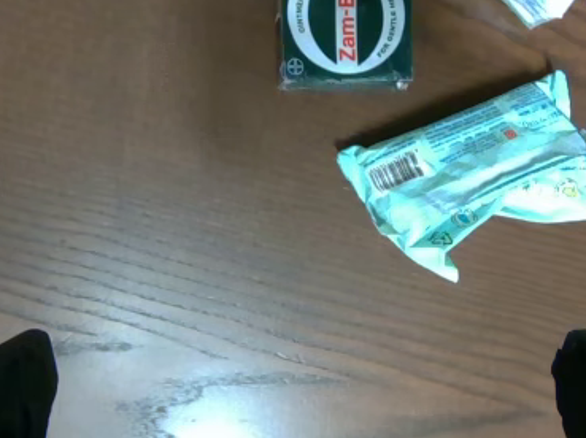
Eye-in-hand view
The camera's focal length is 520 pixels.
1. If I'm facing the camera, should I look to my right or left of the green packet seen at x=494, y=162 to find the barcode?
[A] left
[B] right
B
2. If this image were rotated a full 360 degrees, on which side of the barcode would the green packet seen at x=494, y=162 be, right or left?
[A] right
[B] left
A
